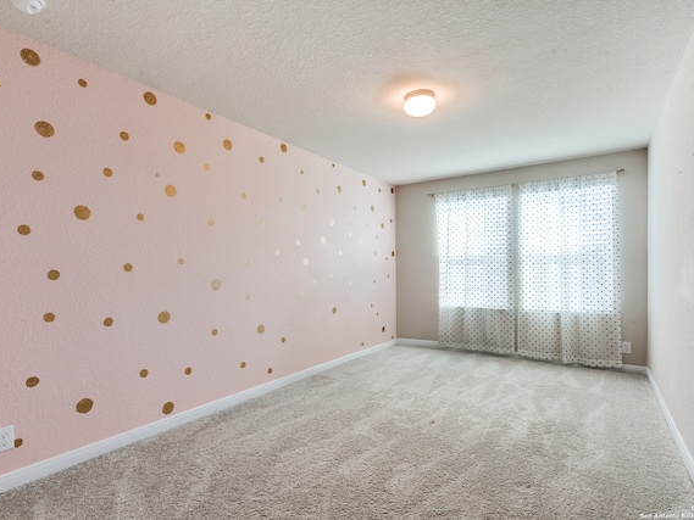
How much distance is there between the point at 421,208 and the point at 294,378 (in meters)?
2.81

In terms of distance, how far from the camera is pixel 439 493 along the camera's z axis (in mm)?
1746

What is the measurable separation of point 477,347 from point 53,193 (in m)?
4.32

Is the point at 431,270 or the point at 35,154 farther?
the point at 431,270

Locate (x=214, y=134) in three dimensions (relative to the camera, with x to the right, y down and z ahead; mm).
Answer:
(-1021, -966, 2893)

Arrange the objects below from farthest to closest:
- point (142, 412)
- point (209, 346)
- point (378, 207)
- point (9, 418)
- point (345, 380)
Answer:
point (378, 207) → point (345, 380) → point (209, 346) → point (142, 412) → point (9, 418)

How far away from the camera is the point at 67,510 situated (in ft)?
5.47

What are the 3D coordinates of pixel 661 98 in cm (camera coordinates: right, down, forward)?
(217, -112, 255)

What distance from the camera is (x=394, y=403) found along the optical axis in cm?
293

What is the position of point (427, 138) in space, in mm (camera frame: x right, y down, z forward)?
(733, -1108, 3388)

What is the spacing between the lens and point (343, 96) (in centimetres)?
259

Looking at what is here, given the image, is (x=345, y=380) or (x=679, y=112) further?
(x=345, y=380)

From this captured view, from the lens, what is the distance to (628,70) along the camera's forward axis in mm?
2203

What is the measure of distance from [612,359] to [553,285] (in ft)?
3.01

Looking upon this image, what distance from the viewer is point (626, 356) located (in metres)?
3.79

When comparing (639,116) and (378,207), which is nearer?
(639,116)

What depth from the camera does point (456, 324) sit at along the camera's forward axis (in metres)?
4.73

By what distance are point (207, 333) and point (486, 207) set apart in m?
3.42

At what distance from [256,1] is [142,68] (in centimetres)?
100

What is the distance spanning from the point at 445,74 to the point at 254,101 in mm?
1320

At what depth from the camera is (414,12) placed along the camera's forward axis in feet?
5.71

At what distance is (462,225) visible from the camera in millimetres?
4674

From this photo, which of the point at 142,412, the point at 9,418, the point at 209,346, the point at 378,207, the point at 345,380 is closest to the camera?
the point at 9,418
